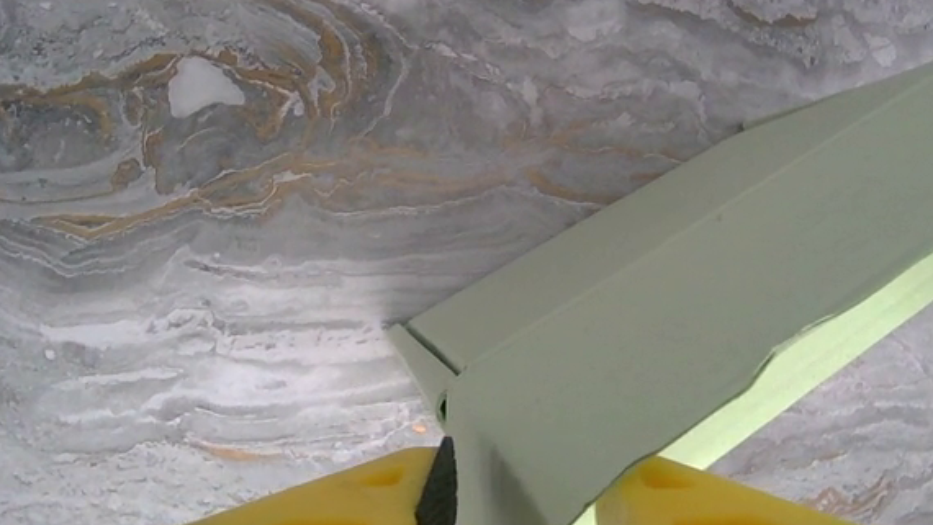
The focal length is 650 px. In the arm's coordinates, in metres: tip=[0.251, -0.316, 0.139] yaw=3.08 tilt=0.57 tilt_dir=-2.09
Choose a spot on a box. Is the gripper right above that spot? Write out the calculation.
Box: at (752, 255)
Where the gripper would land: (521, 481)
Offset right in the picture ≈ 0.040 m
Offset up in the picture ≈ 0.034 m
Picture right, in the arm's axes = (cos(yaw), sin(yaw)) = (cos(3.08), sin(3.08)) = (-0.998, 0.062)
Picture up, in the arm's axes = (-sin(yaw), cos(yaw)) = (-0.062, -0.998)
Move = offset right × picture right + offset up × picture up = 0.040 × (-0.998, 0.062) + 0.034 × (-0.062, -0.998) = (-0.042, -0.031) m
New position = tip + move = (0.251, -0.316) + (-0.042, -0.031) = (0.209, -0.347) m
Distance to move = √((-0.042)² + (-0.031)²) = 0.052 m
Lined up (within 0.02 m)? 0.052 ≥ 0.02, so no
